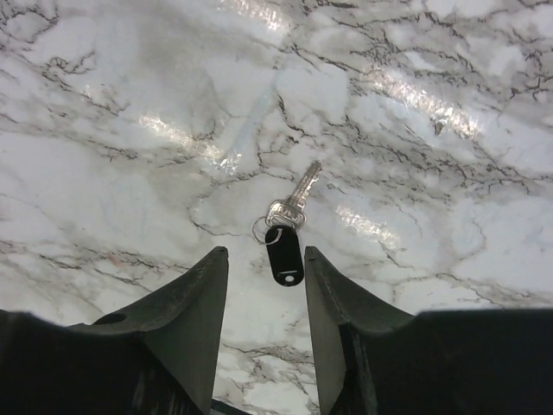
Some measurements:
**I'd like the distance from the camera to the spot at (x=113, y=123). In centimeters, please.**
20.4 cm.

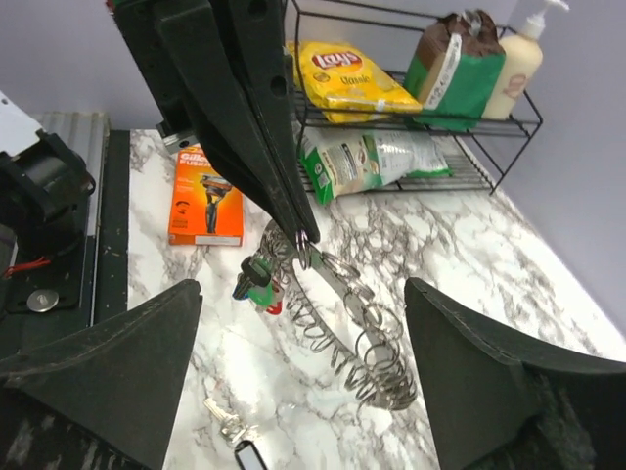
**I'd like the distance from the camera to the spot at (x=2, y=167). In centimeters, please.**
35.4 cm.

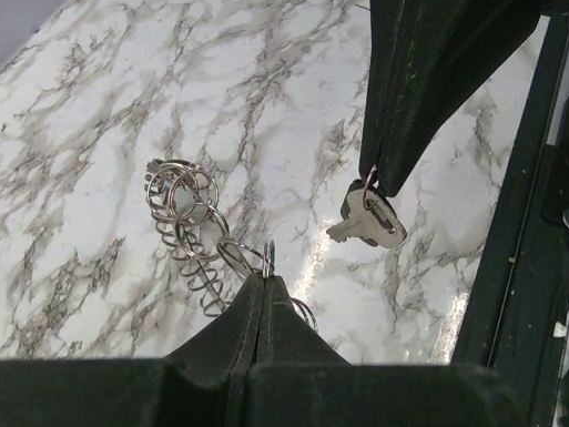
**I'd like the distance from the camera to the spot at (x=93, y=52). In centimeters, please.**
64.9 cm.

